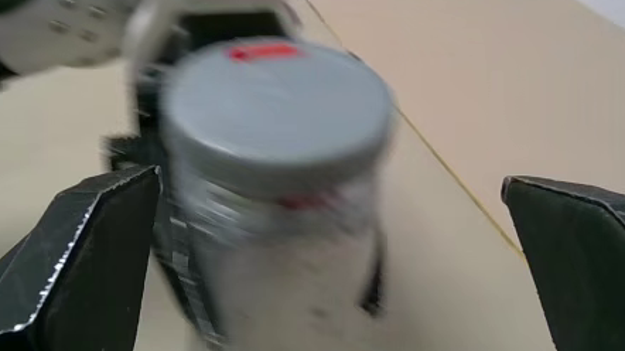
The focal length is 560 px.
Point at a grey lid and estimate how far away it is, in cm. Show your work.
Location: (276, 88)
Edge pixels: (163, 118), (390, 118)
Size in pixels = 390 - 163 = 227 px
Actual size ≈ 4.7 cm
Distance from the camera = focal length * actual size / size in pixels = 560 * 4.7 / 227 = 11.6 cm
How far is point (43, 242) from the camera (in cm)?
6.8
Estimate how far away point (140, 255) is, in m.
0.090
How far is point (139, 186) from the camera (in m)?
0.089
